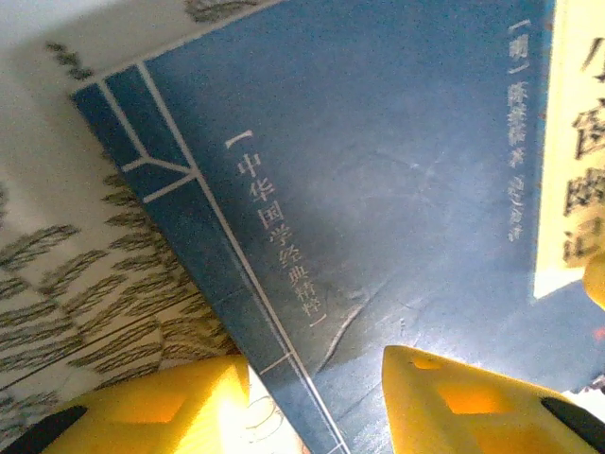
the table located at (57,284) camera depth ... 6.0 cm
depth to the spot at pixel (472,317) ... 11.0 cm
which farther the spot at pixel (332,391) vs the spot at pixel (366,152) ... The spot at pixel (332,391)
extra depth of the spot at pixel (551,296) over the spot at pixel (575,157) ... 2.9 cm
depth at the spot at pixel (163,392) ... 7.2 cm
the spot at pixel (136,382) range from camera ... 7.3 cm
